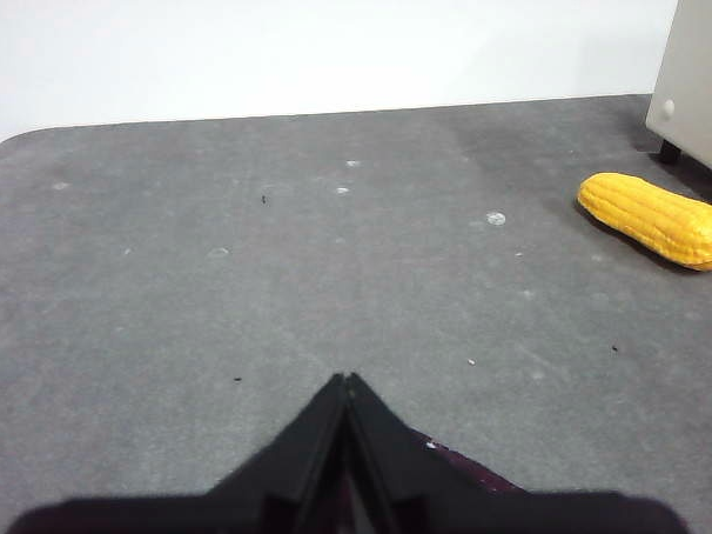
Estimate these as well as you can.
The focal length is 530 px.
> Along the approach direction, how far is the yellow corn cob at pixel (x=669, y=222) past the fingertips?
0.256 metres
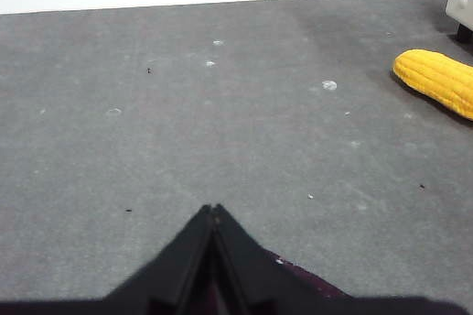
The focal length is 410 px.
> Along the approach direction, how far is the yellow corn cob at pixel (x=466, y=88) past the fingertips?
0.255 metres
